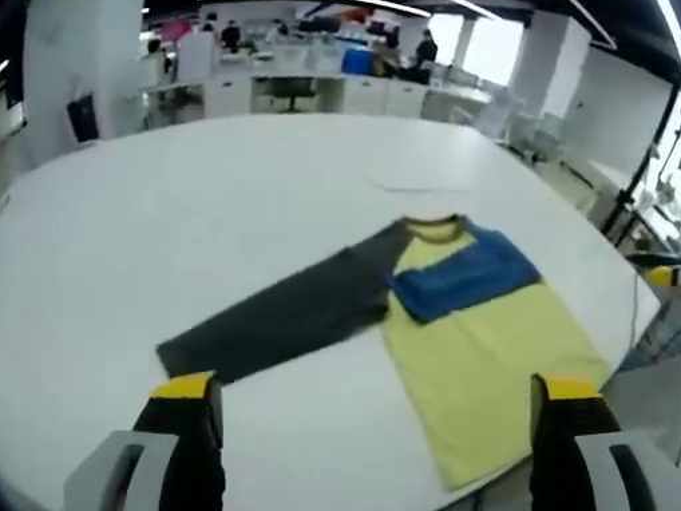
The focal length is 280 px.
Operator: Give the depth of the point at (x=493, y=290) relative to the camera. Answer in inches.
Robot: 16.7 inches.
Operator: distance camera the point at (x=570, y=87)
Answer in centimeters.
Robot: 270.8 centimeters.
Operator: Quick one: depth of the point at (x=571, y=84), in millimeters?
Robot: 2677 millimeters.
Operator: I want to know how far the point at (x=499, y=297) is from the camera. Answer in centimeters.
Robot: 41.8 centimeters.
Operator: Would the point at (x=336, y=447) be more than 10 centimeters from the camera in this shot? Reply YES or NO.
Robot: YES.
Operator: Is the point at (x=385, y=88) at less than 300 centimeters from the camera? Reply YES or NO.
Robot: YES.
